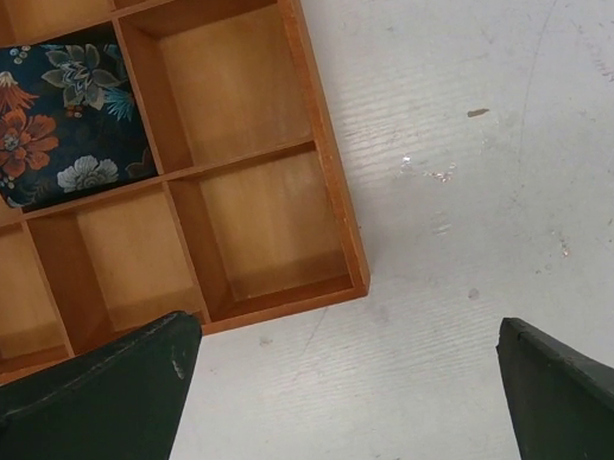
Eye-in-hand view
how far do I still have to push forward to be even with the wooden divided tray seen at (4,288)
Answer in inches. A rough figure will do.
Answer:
About 5in.
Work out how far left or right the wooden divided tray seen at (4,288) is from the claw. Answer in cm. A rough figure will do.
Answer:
Left by 23cm.
